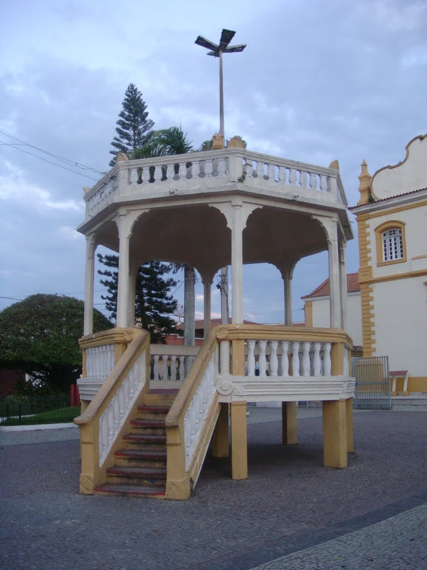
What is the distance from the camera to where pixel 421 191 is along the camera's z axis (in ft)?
89.8

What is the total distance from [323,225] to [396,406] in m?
17.3

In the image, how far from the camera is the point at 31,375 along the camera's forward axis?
1030 inches

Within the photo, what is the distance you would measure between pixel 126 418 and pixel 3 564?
11.5ft

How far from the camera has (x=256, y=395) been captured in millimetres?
8102

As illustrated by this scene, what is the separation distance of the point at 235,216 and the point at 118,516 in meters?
4.42

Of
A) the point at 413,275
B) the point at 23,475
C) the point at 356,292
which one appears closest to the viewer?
the point at 23,475

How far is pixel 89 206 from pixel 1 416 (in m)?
11.0

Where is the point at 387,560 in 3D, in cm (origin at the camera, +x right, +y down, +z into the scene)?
(136, 216, 449)

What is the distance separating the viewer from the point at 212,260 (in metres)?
12.9

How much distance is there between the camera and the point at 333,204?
9234 millimetres

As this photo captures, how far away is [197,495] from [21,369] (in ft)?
67.1

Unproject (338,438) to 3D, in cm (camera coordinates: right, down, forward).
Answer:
(191, 234, 873)

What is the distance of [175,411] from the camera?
6680 millimetres

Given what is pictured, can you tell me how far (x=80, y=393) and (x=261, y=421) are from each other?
34.7 ft

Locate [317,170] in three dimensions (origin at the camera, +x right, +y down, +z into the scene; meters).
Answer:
(1.67, -1.85, 9.23)

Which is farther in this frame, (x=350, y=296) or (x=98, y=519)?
(x=350, y=296)

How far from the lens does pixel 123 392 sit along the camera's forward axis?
8.00m

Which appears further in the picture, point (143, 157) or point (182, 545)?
point (143, 157)

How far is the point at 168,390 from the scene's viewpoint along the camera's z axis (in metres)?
9.53

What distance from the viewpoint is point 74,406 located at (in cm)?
2092

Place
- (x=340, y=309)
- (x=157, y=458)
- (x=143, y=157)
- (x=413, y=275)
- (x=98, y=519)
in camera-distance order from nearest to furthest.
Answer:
(x=98, y=519) < (x=157, y=458) < (x=340, y=309) < (x=143, y=157) < (x=413, y=275)

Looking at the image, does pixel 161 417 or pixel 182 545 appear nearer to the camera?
pixel 182 545
